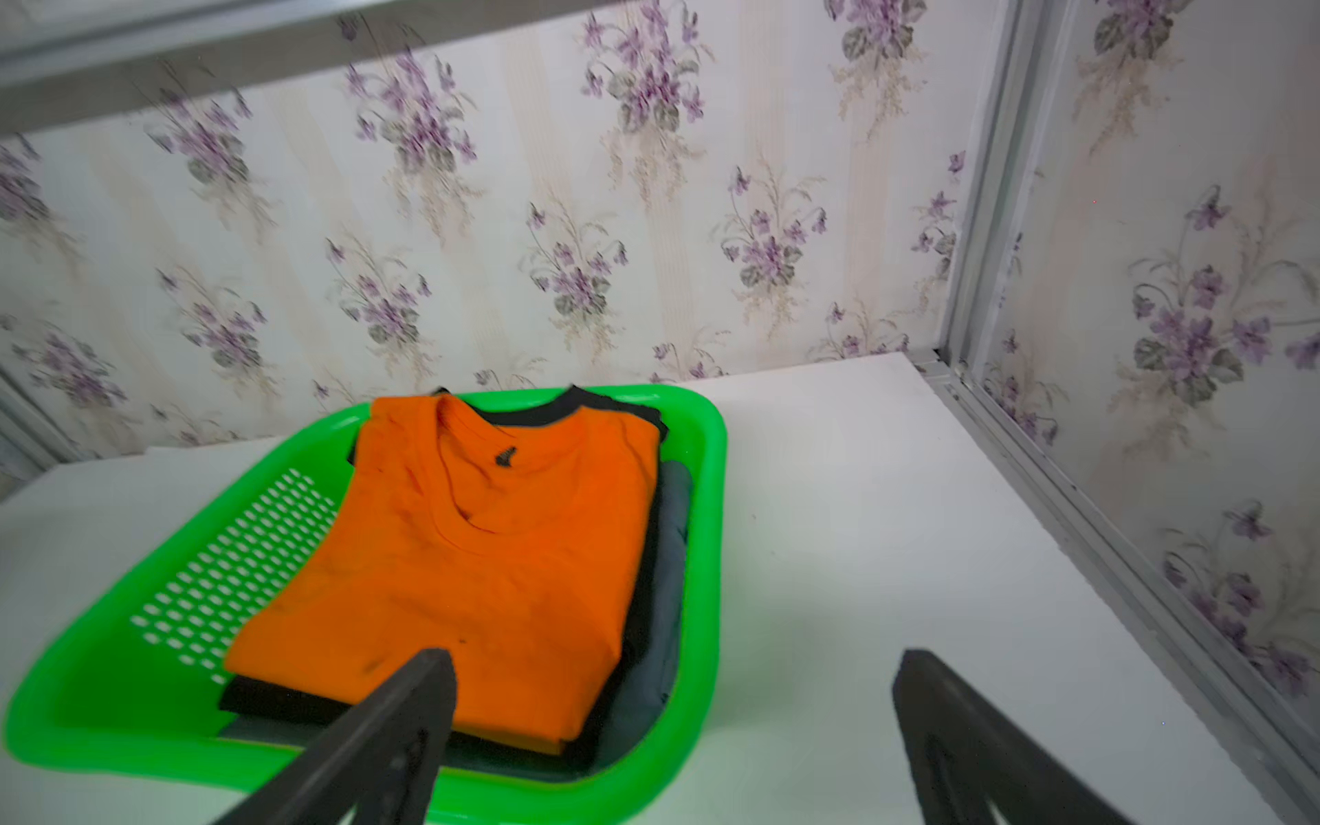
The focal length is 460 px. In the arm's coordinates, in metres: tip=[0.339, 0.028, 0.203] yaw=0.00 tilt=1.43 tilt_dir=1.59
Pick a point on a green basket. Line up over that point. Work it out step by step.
Green basket: at (268, 525)
Going straight down, the gripper lands: below the picture
Error right in the picture ≈ -0.327 m
Error up in the picture ≈ 0.191 m
Picture right, in the arm's axes = (cos(yaw), sin(yaw)) = (cos(0.00), sin(0.00)) = (1.000, 0.000)
Picture up, in the arm's axes = (-sin(yaw), cos(yaw)) = (0.000, 1.000)
Move = error right × picture right + error up × picture up = -0.327 × (1.000, 0.000) + 0.191 × (0.000, 1.000) = (-0.327, 0.191) m
New position = tip + move = (0.339, 0.028) + (-0.327, 0.191) = (0.012, 0.219) m
Distance to move = √((-0.327)² + 0.191²) = 0.379 m
Already lined up (within 0.02 m)? 0.379 ≥ 0.02, so no
